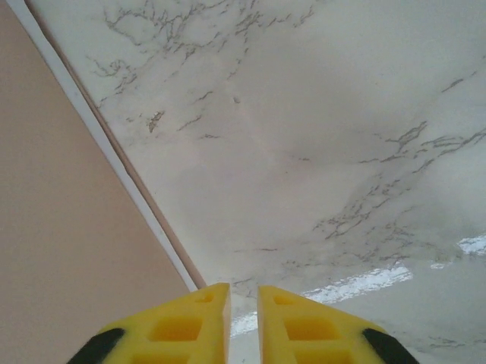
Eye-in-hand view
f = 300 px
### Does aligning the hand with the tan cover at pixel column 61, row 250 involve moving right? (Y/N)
N

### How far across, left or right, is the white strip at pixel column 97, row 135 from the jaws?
left by 8.9 cm

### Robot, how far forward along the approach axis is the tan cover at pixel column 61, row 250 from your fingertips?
9.9 cm

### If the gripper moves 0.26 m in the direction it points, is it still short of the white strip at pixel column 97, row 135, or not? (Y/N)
N

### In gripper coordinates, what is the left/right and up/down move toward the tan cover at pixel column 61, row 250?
left by 12.9 cm / down by 5.8 cm

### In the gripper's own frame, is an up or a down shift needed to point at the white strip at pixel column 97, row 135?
up

